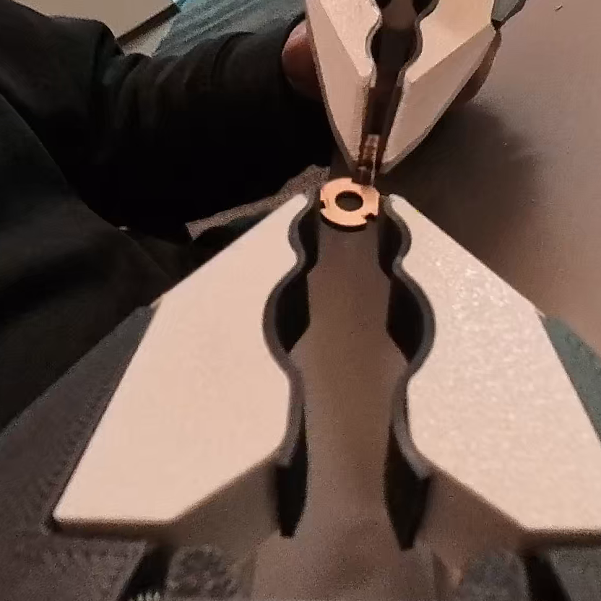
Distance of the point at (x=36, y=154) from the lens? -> around 0.365 m
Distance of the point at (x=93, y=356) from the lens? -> around 0.089 m
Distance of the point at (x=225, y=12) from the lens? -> around 3.475 m
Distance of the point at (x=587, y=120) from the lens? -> around 0.226 m
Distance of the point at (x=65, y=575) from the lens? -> around 0.064 m
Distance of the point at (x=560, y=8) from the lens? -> around 0.282 m
